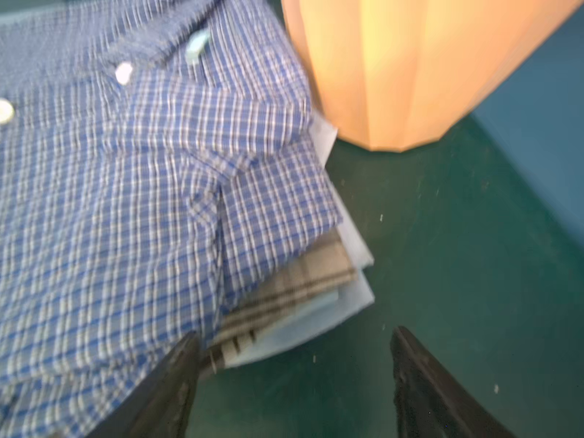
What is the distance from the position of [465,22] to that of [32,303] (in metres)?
0.23

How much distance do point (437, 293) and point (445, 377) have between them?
107mm

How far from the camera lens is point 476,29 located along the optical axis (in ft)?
0.36

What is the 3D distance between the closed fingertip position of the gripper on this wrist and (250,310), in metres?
0.04

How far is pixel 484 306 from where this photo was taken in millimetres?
166

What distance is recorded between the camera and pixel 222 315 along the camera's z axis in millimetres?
116

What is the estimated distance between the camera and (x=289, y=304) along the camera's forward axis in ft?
0.43

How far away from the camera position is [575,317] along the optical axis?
16.3 centimetres

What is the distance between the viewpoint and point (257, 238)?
5.01 inches

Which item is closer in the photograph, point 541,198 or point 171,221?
point 171,221

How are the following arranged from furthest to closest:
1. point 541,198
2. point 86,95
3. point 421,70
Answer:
point 541,198 > point 86,95 > point 421,70

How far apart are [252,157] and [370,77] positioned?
0.08 m

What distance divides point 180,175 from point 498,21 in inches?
6.44

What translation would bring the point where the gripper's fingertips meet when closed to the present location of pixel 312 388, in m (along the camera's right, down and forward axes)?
(0.010, 0.041, 0.047)

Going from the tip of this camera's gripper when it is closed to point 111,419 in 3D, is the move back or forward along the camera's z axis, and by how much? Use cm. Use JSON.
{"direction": "back", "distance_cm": 3.8}

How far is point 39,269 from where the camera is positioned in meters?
0.12

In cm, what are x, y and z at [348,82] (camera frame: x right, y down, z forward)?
(3.3, -7.7, 14.8)

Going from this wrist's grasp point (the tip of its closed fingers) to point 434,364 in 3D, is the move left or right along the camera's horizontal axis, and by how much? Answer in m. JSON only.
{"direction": "right", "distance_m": 0.042}

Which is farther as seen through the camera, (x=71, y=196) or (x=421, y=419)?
(x=71, y=196)

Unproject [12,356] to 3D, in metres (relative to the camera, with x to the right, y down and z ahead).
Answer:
(-0.117, 0.054, 0.100)

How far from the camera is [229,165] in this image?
135mm

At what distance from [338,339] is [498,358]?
96mm

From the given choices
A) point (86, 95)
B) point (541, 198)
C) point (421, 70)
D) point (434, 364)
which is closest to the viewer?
point (434, 364)

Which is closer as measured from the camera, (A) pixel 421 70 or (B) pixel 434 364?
(B) pixel 434 364

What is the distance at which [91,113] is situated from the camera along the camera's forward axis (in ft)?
0.51

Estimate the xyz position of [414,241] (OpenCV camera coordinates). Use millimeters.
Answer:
(88, 15, 180)

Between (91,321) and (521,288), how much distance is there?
25.0cm
